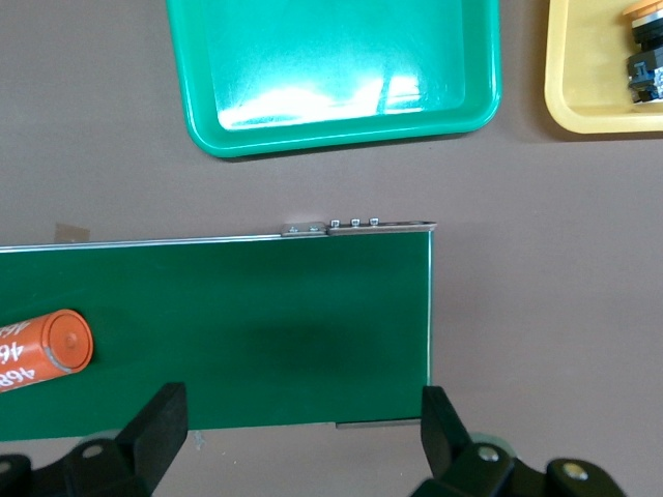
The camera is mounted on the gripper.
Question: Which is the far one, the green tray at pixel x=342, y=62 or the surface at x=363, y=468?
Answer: The surface at x=363, y=468.

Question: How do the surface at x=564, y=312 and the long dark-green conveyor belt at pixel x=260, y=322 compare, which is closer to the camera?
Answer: The long dark-green conveyor belt at pixel x=260, y=322.

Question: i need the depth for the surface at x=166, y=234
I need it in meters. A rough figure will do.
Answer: 0.35 m.

